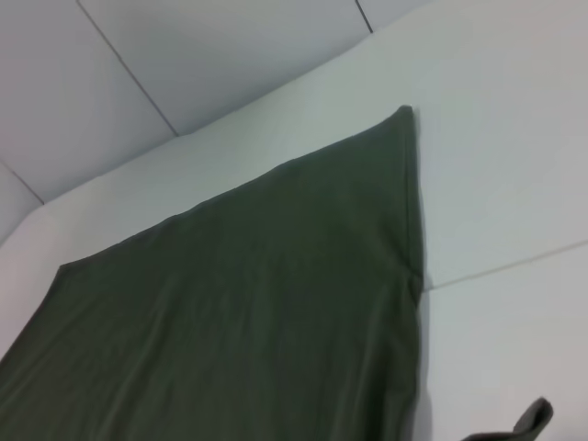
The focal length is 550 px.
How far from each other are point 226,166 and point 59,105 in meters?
0.44

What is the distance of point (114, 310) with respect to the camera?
1.958 feet

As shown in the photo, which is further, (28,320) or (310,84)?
(310,84)

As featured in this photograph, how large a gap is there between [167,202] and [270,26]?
1.063 feet

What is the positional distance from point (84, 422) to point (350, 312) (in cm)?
24.6

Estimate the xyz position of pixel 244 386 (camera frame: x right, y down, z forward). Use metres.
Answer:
(-0.038, 0.114, 0.391)

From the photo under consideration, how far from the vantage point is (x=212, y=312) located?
0.49 meters

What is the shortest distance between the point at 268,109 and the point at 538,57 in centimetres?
42.8

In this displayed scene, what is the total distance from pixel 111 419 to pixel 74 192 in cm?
76.0

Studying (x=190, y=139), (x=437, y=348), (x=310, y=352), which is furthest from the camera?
(x=190, y=139)

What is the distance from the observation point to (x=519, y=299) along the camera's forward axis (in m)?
0.33

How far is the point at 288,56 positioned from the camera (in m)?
0.89

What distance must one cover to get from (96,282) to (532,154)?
20.19 inches

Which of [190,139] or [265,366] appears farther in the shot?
[190,139]

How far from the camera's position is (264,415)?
0.36m

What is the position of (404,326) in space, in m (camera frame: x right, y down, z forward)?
(0.067, 0.066, 0.355)

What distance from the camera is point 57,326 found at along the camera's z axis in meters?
0.64

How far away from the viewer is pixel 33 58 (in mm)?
972

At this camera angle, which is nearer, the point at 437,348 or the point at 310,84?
the point at 437,348

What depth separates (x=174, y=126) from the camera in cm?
100.5

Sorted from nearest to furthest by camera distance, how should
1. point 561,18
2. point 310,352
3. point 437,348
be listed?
point 437,348 < point 310,352 < point 561,18

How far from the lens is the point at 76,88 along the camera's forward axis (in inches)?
39.13

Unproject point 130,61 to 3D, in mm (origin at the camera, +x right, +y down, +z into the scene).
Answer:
(-284, -273, 944)
